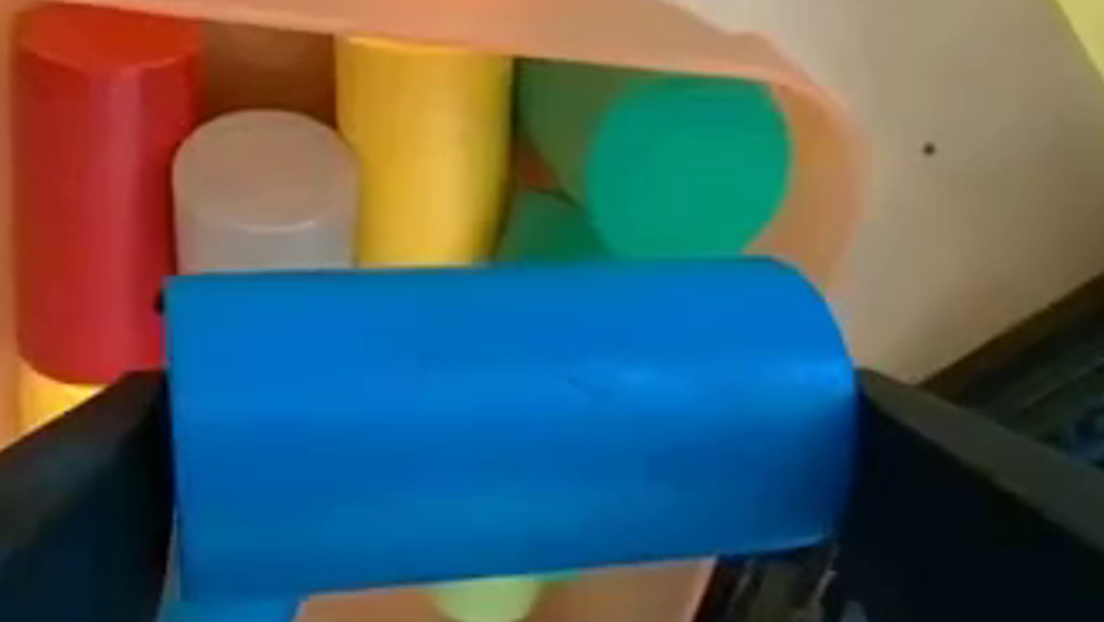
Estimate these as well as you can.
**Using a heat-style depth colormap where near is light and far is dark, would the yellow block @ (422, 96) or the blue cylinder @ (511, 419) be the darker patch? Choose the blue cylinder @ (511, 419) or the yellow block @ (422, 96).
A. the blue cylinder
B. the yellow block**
B

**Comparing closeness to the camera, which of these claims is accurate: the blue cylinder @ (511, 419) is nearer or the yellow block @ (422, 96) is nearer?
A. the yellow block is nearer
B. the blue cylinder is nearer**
B

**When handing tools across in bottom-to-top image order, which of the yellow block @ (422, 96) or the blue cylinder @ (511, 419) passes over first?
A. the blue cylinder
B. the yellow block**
A

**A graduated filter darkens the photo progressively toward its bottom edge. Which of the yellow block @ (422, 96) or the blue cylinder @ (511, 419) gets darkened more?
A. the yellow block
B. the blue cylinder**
B

